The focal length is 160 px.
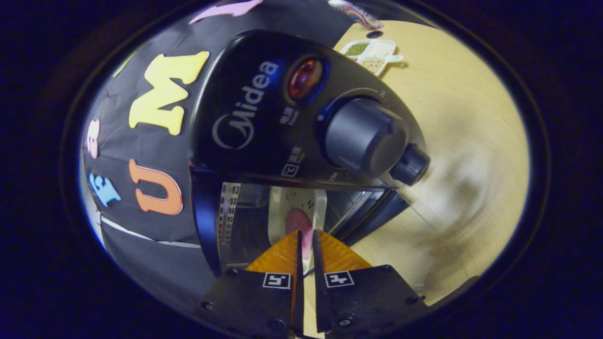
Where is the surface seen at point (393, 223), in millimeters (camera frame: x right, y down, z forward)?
(113, 71, 153)

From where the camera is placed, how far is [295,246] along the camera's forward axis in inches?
4.18

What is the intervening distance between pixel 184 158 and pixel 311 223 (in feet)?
1.793

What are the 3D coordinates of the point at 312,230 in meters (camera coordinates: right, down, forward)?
(0.010, 0.062, 0.135)

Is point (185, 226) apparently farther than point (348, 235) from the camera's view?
Yes

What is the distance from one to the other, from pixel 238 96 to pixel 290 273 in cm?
9.9

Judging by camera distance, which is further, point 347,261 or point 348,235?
point 348,235

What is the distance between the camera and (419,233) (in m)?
0.119

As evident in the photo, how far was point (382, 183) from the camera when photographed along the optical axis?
0.110m

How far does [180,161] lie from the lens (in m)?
0.423

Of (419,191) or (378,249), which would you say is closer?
(419,191)

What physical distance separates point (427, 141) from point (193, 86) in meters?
0.591

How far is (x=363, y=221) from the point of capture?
0.159m

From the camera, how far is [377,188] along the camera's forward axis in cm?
11.2

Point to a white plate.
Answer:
(294, 200)

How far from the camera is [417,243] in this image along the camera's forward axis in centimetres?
11.7

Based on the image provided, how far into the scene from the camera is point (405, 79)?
0.458ft

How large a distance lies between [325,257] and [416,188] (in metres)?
0.135
